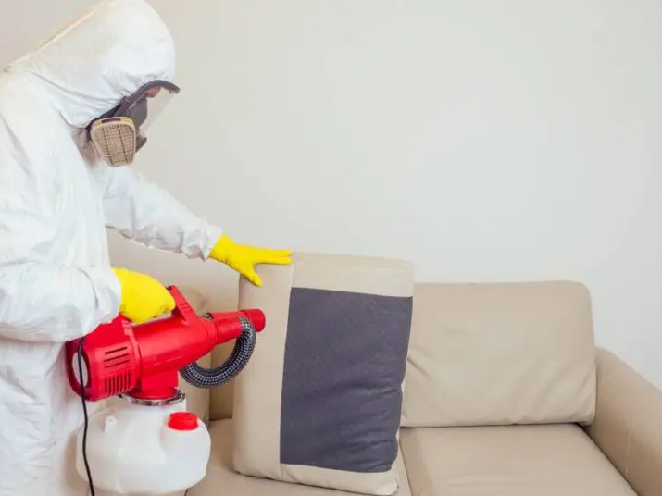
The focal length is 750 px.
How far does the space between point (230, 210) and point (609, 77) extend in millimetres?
1172

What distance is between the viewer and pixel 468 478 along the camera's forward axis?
1870 mm

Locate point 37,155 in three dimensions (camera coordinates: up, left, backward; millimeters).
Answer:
(141, 449, -1119)

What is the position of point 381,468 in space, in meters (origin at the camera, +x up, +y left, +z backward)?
(-0.53, -0.12, -1.80)

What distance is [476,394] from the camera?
2.09 m

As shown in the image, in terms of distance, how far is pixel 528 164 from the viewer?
2.26 meters

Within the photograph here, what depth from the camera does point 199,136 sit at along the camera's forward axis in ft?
7.15

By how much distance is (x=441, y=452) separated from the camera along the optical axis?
6.56 feet

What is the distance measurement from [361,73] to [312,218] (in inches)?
17.6

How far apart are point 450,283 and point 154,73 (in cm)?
121

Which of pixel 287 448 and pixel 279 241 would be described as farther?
pixel 279 241

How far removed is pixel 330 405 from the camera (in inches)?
71.1

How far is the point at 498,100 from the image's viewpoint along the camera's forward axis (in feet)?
7.26

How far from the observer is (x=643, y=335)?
2.38m

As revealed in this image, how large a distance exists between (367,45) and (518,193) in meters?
0.63

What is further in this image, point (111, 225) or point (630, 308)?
point (630, 308)

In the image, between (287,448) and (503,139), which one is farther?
(503,139)

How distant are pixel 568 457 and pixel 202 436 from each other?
1.11 metres

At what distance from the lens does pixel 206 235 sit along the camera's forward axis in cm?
170

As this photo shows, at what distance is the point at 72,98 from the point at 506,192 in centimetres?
142

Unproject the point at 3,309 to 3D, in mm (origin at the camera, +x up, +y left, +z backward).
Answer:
(-89, 476, -1060)
